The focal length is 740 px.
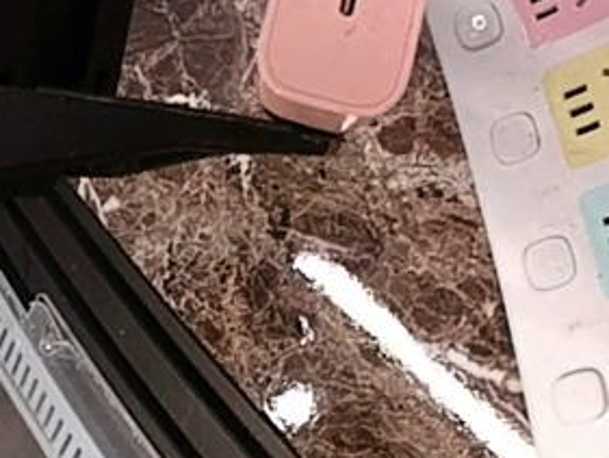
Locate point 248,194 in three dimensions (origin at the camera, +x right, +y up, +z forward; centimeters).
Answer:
(-2.5, 1.6, 33.3)

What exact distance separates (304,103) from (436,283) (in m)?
0.16

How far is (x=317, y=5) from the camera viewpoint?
127mm

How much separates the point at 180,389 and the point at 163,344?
2.5cm

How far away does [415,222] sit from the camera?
0.28m

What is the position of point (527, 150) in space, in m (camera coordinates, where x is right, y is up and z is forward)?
(0.071, 0.024, 0.229)

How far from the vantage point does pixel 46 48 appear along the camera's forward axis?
17.9cm

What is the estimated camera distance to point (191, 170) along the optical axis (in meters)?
0.35

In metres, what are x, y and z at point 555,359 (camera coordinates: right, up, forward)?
(0.077, -0.040, 0.216)

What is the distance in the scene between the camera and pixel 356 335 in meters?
0.29

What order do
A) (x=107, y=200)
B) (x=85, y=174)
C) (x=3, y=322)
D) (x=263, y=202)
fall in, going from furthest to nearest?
1. (x=3, y=322)
2. (x=107, y=200)
3. (x=263, y=202)
4. (x=85, y=174)

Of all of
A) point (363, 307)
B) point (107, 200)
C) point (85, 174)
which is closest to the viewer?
point (85, 174)

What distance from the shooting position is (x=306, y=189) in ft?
1.03

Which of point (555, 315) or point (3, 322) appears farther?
point (3, 322)

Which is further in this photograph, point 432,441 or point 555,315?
point 432,441

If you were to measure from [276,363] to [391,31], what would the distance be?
8.20 inches

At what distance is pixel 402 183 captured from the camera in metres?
0.29

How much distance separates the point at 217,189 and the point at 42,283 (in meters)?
0.14

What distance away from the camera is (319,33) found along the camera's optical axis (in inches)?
5.00

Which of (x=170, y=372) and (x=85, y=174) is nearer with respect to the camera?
(x=85, y=174)

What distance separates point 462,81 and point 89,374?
245 mm

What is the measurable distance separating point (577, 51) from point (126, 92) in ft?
0.82

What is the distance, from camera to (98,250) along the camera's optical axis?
0.39 meters
